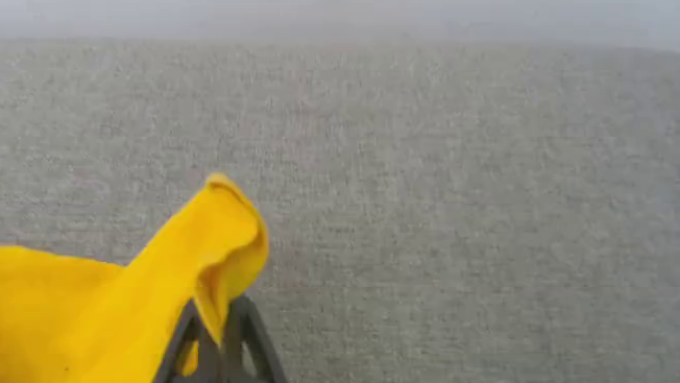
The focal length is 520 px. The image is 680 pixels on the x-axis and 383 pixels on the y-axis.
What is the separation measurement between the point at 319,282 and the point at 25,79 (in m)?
0.170

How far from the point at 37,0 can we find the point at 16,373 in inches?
9.60

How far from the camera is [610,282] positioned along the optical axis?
0.196 m

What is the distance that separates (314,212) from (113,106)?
10.4 cm

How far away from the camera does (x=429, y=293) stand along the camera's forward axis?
0.180m

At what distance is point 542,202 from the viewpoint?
0.216m

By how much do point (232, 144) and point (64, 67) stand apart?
0.098 meters

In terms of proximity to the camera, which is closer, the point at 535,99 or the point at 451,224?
the point at 451,224

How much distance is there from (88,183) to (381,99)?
0.132m

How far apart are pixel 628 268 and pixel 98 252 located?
7.26 inches

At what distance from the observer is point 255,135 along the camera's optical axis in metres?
0.218

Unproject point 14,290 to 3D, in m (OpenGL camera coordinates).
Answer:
(-0.106, -0.032, -0.150)

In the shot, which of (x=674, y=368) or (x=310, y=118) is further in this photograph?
(x=310, y=118)

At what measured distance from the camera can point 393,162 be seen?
0.716 ft

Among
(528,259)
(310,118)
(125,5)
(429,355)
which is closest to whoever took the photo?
(429,355)

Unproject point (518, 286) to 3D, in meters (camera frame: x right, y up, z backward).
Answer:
(0.058, -0.032, -0.188)

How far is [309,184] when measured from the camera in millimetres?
203

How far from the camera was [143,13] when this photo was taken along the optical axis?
303mm

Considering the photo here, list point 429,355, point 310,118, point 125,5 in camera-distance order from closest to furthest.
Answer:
point 429,355 < point 310,118 < point 125,5

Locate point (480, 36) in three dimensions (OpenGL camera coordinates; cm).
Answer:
(7.9, 9.0, -33.9)

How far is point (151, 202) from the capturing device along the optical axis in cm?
18.5

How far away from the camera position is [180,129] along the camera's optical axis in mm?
214

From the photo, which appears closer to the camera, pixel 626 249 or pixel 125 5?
pixel 626 249
